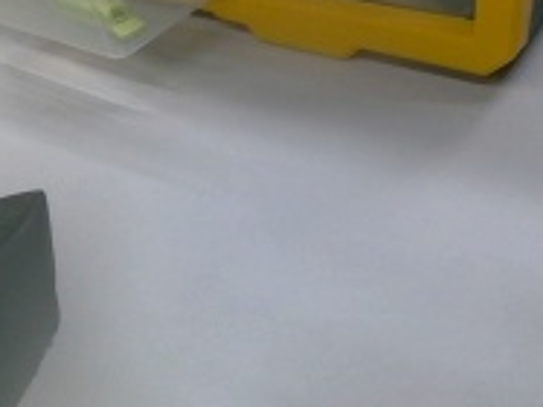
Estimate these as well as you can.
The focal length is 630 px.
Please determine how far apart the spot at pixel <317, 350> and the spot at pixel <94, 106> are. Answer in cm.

17.0

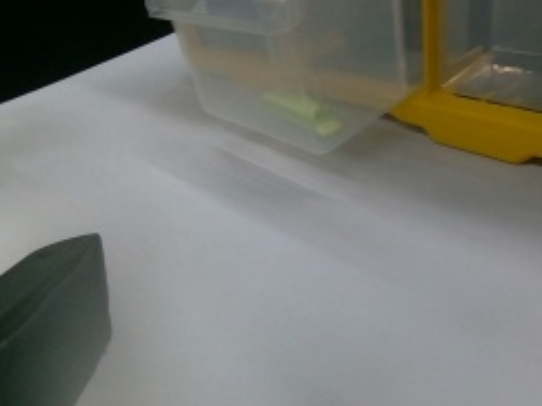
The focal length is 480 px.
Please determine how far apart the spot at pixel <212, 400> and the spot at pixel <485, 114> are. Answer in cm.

19.1

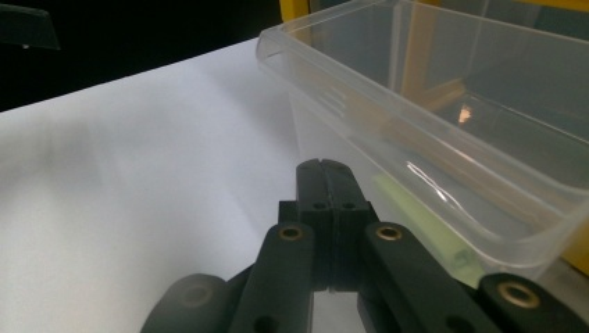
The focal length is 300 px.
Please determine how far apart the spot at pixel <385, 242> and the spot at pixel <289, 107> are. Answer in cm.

21.5

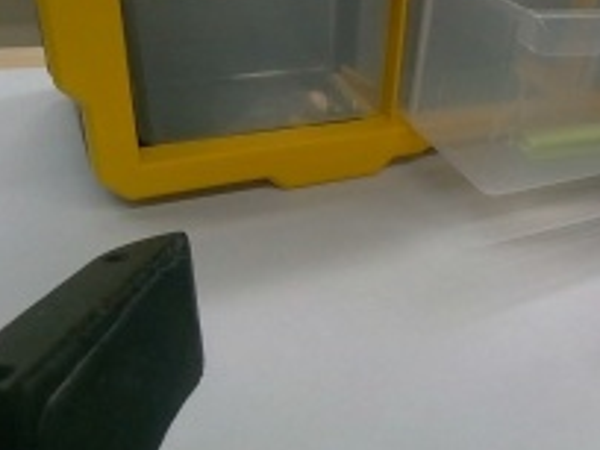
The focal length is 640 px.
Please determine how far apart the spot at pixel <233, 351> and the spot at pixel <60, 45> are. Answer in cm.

12.1

